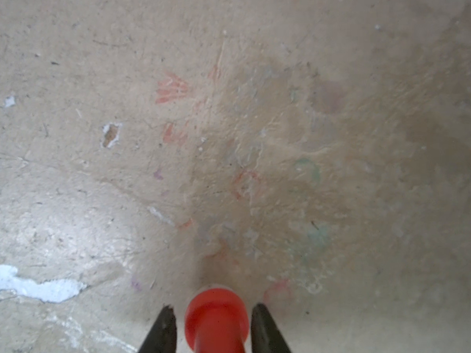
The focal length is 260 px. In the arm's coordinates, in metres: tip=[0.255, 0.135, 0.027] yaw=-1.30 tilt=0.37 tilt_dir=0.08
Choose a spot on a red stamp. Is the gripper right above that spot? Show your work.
Red stamp: pixel (215, 326)
Spot straight below the gripper: (214, 320)
Offset right in the picture ≈ 0.001 m
Offset up in the picture ≈ -0.001 m
Picture right, in the arm's axes = (cos(yaw), sin(yaw)) = (cos(-1.30), sin(-1.30)) = (0.267, -0.964)
Picture up, in the arm's axes = (-sin(yaw), cos(yaw)) = (0.964, 0.267)
Move = offset right · picture right + offset up · picture up = 0.001 · (0.267, -0.964) + (-0.001) · (0.964, 0.267) = (-0.001, -0.001) m
New position = tip + move = (0.255, 0.135) + (-0.001, -0.001) = (0.254, 0.134) m
Distance to move = √((-0.001)² + (-0.001)²) = 0.001 m
Lined up (within 0.02 m)? 0.001 < 0.02, so yes
